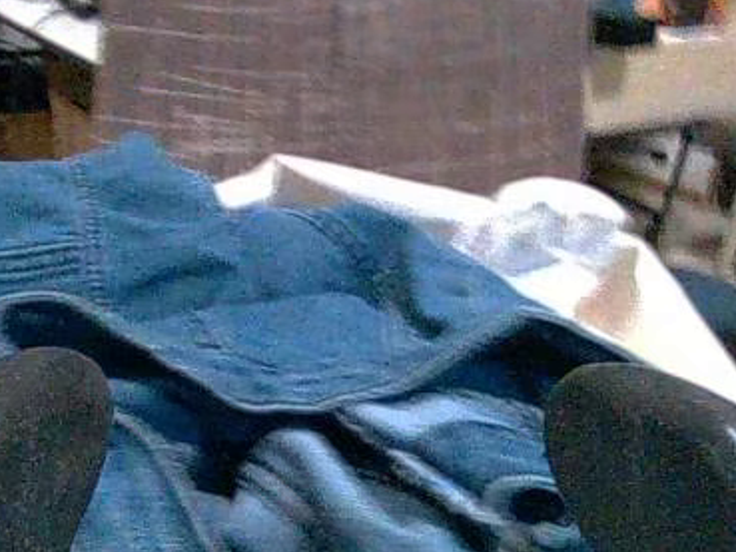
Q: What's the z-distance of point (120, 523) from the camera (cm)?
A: Relative to the camera, point (120, 523) sits at a depth of 19 cm.
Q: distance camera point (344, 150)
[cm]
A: The z-distance from the camera to point (344, 150) is 61 cm.
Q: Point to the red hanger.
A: I'd need a view that shows the red hanger, and this one doesn't.
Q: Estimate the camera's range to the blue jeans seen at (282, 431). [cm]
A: Along the camera's viewing axis, the blue jeans seen at (282, 431) is 25 cm out.
